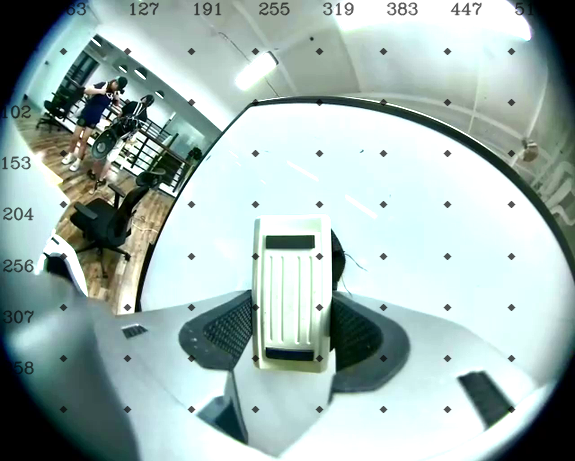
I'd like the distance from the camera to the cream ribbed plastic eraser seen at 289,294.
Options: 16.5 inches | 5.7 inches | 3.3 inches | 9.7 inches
3.3 inches
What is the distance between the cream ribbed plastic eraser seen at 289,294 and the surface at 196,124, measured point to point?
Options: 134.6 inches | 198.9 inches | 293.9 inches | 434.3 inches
198.9 inches
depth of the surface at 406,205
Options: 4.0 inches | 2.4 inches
4.0 inches
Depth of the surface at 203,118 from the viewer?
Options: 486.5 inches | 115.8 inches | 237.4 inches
115.8 inches
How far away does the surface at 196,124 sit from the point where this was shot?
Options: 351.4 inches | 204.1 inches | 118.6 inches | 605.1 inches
118.6 inches
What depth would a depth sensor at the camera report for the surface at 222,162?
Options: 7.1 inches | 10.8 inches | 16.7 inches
10.8 inches
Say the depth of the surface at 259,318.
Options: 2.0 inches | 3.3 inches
3.3 inches
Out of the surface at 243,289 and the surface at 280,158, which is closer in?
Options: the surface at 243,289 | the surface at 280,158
the surface at 243,289
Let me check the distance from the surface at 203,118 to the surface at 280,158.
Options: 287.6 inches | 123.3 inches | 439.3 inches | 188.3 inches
188.3 inches
